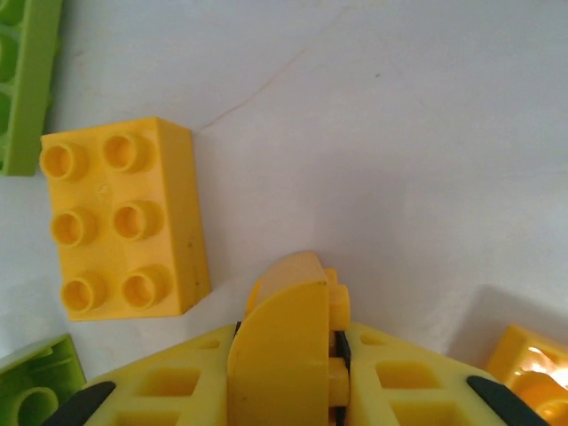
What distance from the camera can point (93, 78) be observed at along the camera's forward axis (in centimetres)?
10.4

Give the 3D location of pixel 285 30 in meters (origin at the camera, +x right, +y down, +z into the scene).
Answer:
(0.000, -0.049, 0.094)

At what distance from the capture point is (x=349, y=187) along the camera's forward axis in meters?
0.094

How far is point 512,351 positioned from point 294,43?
0.095 meters

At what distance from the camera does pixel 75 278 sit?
84mm

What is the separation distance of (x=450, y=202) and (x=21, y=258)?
13.2 centimetres

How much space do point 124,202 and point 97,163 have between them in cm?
1.4

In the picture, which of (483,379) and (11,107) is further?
(11,107)

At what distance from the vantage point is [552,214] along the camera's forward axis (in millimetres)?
86

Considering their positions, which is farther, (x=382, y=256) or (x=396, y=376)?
(x=382, y=256)

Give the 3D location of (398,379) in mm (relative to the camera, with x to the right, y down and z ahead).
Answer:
(23, 34, 71)

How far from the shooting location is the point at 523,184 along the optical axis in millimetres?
87

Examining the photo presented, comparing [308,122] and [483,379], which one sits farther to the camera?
[308,122]

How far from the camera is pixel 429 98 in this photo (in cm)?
8.9

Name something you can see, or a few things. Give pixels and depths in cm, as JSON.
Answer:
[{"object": "rounded yellow brick", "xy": [282, 351], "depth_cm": 6.5}, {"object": "six-stud yellow brick", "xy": [119, 217], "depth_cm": 8.3}]

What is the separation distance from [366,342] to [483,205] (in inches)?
1.80

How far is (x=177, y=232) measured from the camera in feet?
0.282

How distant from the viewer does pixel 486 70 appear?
86 millimetres
